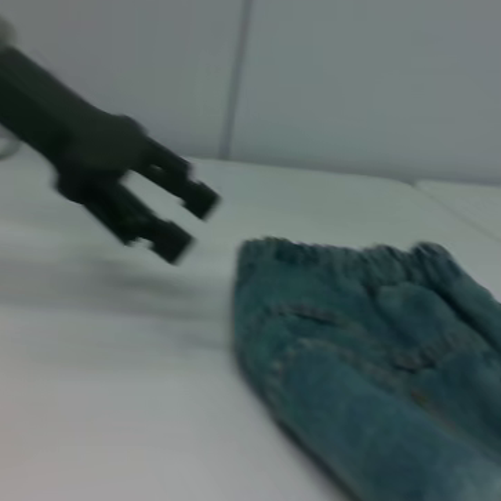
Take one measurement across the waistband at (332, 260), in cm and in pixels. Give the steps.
True span ≈ 12.1 cm
Edges: (238, 260), (456, 262)
Apparent span = √((456 − 238)² + (262 − 260)²) = 218 px
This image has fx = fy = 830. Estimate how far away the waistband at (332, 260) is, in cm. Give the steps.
Depth = focal length × true span ÷ apparent span = 830 × 12.1 ÷ 218 = 46.1 cm
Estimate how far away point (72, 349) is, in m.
0.413
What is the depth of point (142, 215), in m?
0.444
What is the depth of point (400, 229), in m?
0.705
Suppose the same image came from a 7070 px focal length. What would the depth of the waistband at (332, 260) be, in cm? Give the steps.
Depth = focal length × true span ÷ apparent span = 7070 × 12.1 ÷ 218 = 392.4 cm
